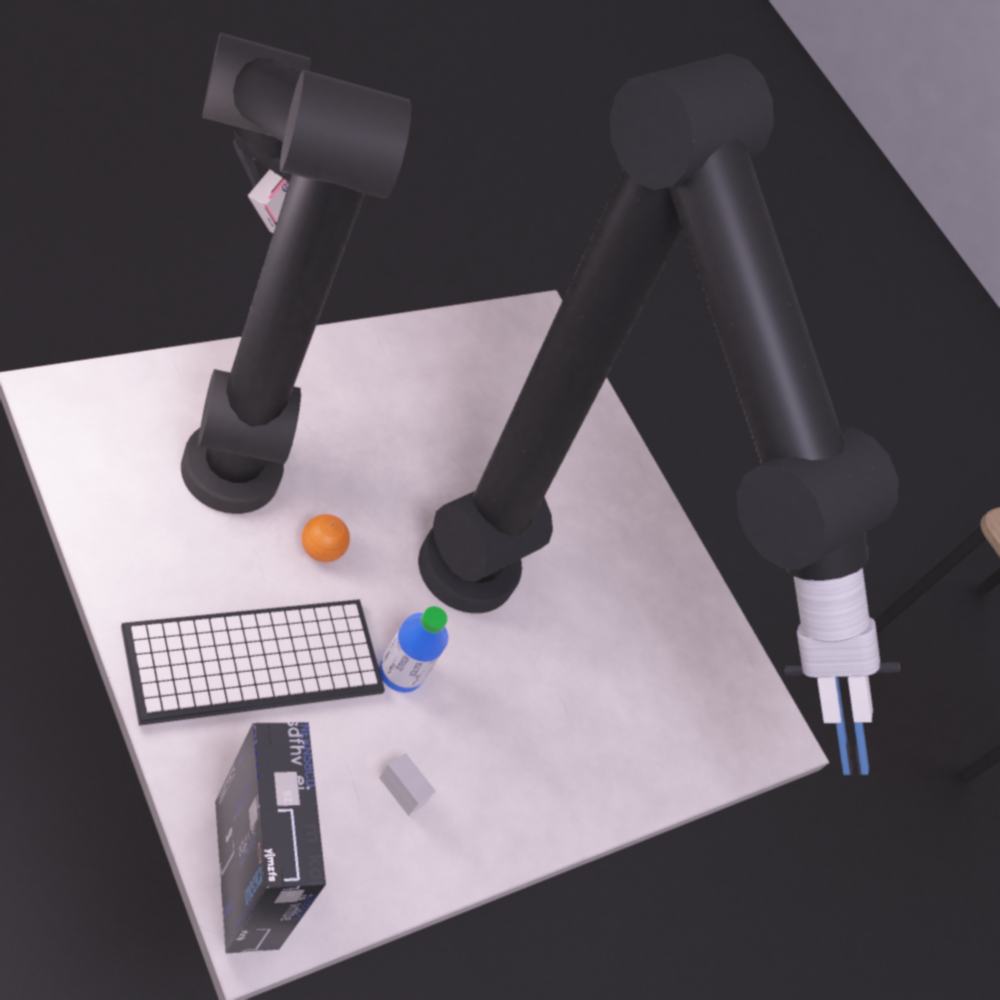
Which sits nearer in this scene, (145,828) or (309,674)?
(309,674)

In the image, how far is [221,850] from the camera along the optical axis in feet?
5.175

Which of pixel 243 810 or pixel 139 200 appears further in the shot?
pixel 139 200

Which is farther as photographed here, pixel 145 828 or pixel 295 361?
pixel 145 828

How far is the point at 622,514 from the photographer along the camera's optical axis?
81.47 inches

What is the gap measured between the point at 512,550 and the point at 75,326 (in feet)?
5.104

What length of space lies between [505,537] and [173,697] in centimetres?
44.5

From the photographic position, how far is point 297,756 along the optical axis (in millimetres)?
1455

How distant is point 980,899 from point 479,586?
5.466 ft

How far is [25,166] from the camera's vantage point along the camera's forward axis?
3.183m

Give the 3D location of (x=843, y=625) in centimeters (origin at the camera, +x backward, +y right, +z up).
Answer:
(-138.4, 33.3, -12.2)

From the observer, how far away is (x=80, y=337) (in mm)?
2977

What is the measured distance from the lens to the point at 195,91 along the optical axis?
11.482ft

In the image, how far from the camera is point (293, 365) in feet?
5.430

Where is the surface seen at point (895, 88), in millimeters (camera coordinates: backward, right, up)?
(-4290, 1190, 1238)

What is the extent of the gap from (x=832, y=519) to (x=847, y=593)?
10.5 cm

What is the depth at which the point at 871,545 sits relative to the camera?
3430 mm

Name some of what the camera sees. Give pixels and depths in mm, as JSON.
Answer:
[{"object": "bottle", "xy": [414, 650], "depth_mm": 1704}, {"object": "keyboard", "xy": [249, 660], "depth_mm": 1721}]
